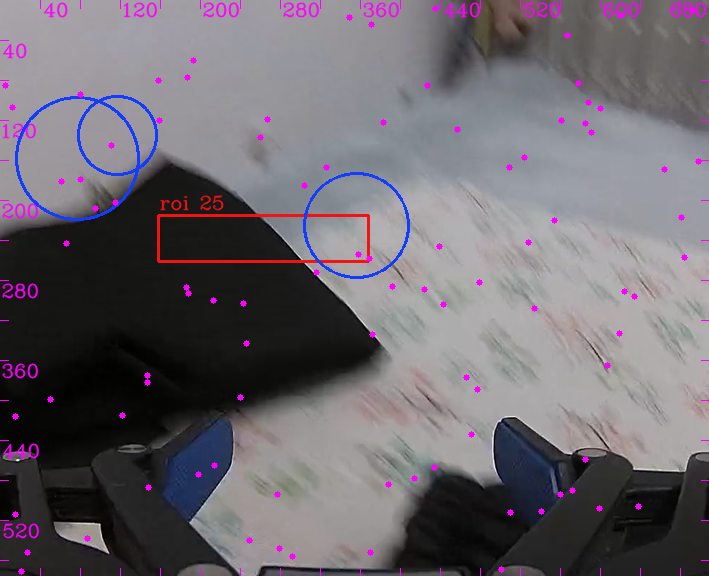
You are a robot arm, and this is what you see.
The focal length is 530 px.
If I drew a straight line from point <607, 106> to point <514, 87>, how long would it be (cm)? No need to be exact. 22cm
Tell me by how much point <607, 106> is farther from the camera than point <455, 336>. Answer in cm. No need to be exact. 71cm
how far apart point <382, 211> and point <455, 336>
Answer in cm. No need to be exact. 19cm
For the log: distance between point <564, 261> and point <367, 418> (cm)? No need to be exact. 24cm
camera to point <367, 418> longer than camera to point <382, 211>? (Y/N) N
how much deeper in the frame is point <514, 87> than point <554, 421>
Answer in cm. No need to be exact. 81cm
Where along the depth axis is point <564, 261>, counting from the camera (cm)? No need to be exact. 42cm
